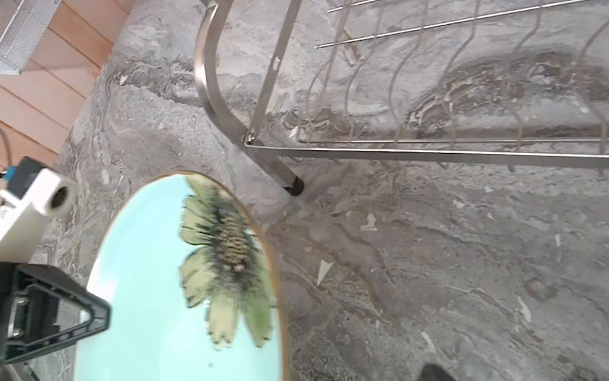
Prompt: Say the depth of point column 72, row 215. Answer in inches.
Response: 22.2 inches.

Prompt: Could you estimate how far point column 224, row 80 is from the camera, in inches?
Response: 19.9 inches.

Prompt: In this picture, how far from the camera is point column 488, row 350, in inches?
Response: 10.8 inches.

Prompt: How much distance separates the camera from point column 70, row 60, in inches?
Response: 28.1 inches.

Prompt: Give me the range from the camera to point column 540, row 107. Answer in inches.
Response: 12.3 inches.

Prompt: Let me check the distance from point column 72, row 215 to point column 197, row 361. Answer in inches.
Response: 17.0 inches.

Prompt: 4.2 inches: is point column 197, row 361 farther than that from the camera?
Response: Yep.

Prompt: In this photo, does point column 471, row 183 lie less than 20 inches from the point the shot was taken from?
Response: Yep.

